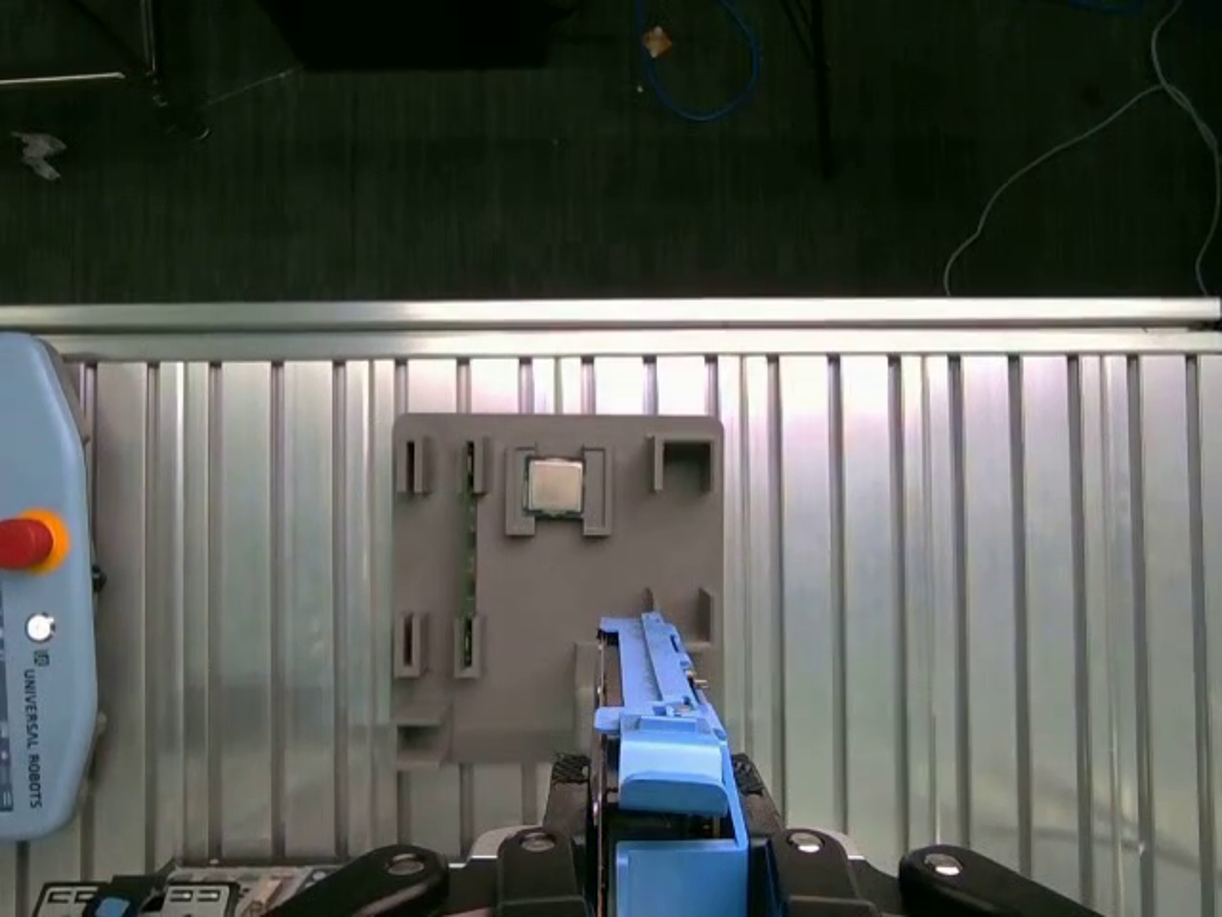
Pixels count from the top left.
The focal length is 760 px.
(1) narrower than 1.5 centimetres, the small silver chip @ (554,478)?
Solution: no
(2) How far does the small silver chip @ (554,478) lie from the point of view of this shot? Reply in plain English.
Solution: It's about 45.8 centimetres away.
